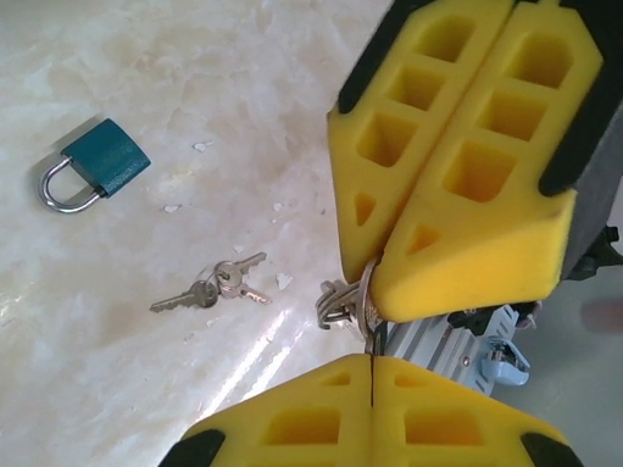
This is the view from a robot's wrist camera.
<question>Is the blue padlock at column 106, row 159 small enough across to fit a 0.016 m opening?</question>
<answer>no</answer>
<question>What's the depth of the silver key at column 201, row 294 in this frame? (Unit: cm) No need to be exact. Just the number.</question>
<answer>32</answer>
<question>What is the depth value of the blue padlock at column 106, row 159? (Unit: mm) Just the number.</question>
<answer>286</answer>
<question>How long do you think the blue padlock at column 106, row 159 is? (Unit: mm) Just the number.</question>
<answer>60</answer>
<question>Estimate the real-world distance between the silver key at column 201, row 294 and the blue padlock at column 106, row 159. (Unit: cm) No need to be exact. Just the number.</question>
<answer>10</answer>
